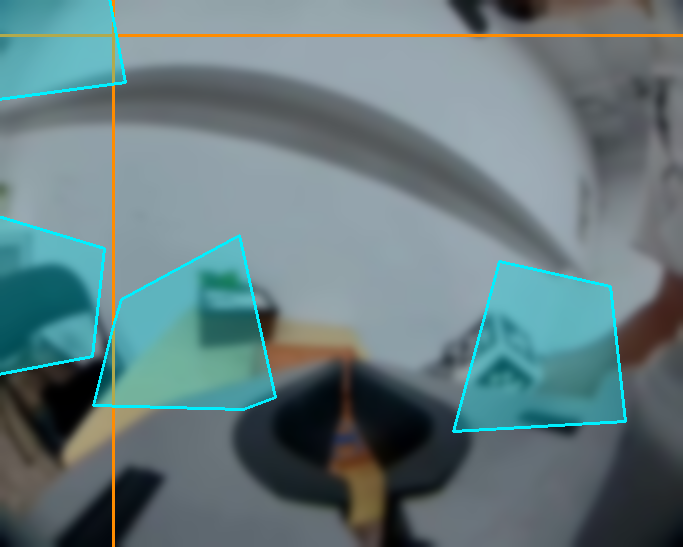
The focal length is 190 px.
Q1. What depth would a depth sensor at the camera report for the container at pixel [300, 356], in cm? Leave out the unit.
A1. 43.1

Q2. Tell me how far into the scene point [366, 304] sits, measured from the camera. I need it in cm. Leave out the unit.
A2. 79.5

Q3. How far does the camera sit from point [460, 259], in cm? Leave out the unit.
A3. 84.9

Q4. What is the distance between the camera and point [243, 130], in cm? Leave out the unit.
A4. 54.9

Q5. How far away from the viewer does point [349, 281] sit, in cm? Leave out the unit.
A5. 75.6

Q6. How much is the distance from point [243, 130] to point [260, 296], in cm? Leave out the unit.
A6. 59.4

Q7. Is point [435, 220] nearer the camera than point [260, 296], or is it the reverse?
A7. point [260, 296]

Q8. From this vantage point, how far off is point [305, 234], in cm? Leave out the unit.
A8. 68.1

